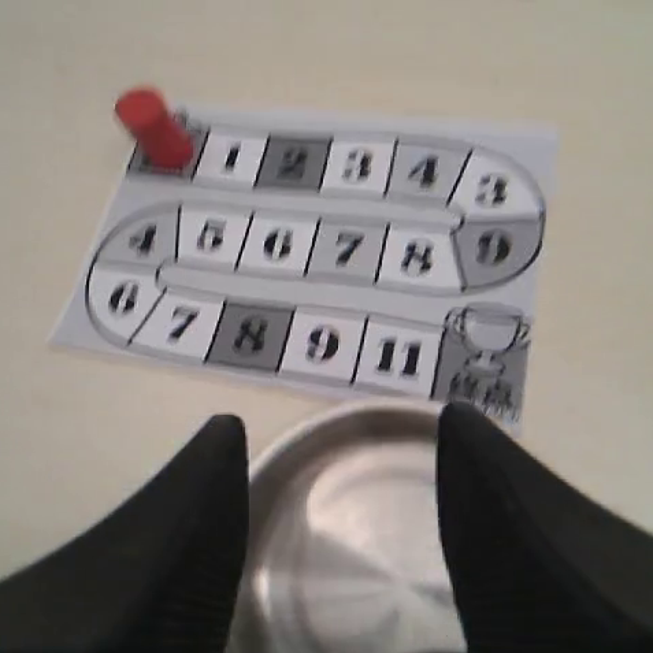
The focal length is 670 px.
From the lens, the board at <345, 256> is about 43.2 centimetres away.
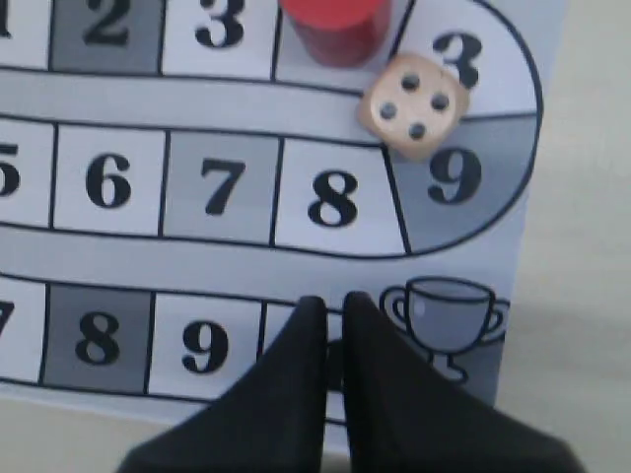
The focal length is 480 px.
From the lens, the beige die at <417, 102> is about 15.3 centimetres away.
